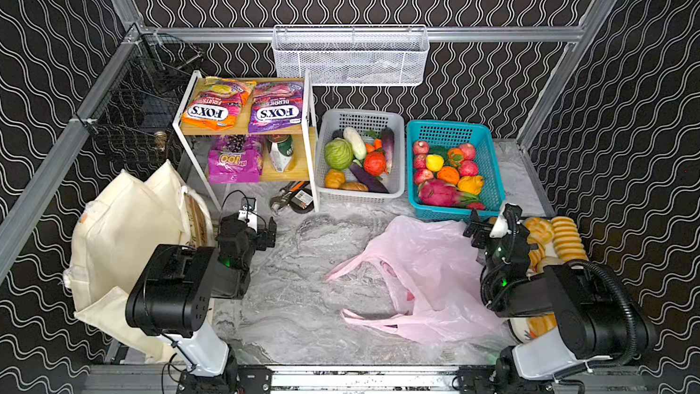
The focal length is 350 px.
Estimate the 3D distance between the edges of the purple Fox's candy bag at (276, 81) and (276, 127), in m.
0.130
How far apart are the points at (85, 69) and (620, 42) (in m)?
1.230
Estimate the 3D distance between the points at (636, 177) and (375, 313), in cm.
66.3
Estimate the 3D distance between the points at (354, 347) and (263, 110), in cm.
58.1
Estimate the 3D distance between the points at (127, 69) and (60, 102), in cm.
19.3
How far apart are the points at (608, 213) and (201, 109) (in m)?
1.006
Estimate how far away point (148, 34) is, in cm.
92.4
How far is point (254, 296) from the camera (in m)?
0.887
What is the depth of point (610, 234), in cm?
86.3
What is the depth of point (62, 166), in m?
0.650
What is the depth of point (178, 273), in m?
0.549
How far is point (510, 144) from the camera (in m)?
1.226
